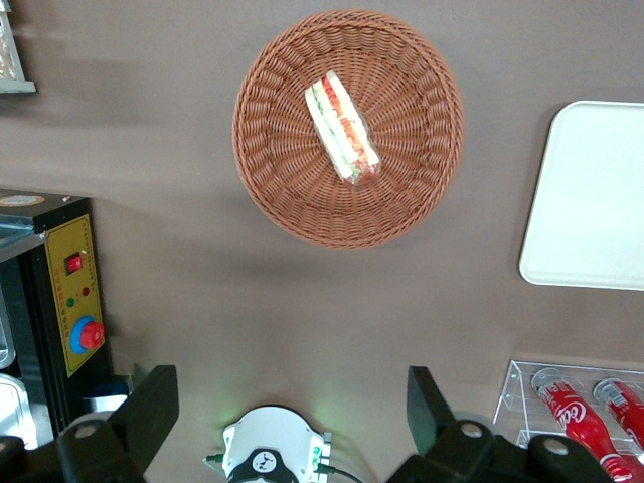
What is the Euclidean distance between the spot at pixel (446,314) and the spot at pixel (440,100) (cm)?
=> ~33.5 cm.
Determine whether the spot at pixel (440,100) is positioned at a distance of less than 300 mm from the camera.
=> No.
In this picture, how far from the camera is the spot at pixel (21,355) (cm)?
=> ~52.1 cm.
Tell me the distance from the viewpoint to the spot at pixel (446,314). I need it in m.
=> ~0.636 m.
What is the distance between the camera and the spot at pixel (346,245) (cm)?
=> ~54.4 cm.
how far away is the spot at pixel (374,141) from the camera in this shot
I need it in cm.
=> ~53.1 cm.
